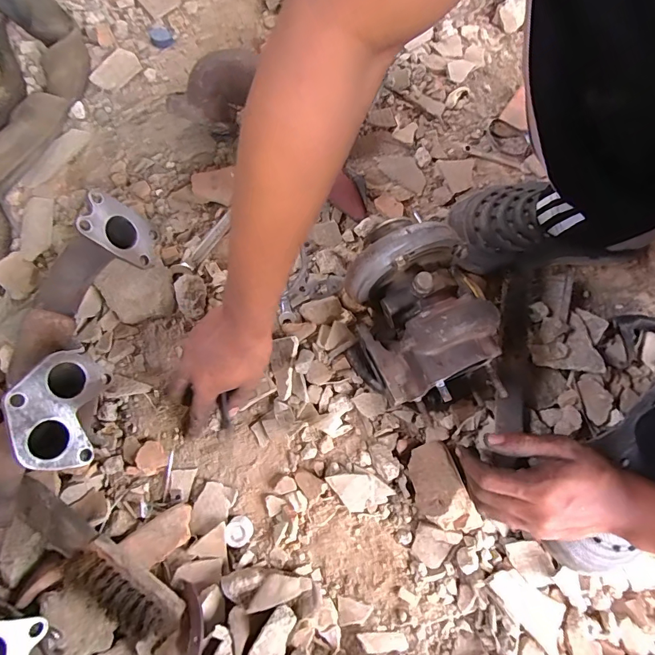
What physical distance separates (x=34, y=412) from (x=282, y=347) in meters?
0.25

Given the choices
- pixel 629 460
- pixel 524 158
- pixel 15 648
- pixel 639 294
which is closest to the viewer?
pixel 15 648

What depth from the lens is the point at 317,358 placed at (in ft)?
1.66

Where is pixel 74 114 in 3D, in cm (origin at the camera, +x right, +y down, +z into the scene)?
(-36.3, -30.5, 59.5)

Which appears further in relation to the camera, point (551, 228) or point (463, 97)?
point (463, 97)

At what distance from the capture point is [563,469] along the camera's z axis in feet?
1.15

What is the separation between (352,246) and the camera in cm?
54.7

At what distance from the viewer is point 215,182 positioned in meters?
0.55

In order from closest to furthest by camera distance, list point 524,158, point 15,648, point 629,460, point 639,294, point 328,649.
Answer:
point 15,648
point 629,460
point 328,649
point 639,294
point 524,158

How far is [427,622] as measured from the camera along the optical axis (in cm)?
43.4

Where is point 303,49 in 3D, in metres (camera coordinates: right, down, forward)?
(-0.014, -0.158, 0.237)

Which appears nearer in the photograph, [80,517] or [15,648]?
[15,648]

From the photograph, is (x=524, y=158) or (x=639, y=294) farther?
(x=524, y=158)

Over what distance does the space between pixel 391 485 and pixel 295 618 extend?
0.546ft

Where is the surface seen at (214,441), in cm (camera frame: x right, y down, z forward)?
(-13.2, 13.4, 48.6)

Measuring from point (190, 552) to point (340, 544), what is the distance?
0.533ft

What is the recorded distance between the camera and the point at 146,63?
632 millimetres

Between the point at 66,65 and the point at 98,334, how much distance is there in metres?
0.41

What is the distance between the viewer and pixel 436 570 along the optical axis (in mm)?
442

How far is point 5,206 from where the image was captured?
1.772 feet

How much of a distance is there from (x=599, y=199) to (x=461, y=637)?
46.1 centimetres

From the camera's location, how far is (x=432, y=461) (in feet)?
1.49

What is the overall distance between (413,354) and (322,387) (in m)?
0.14
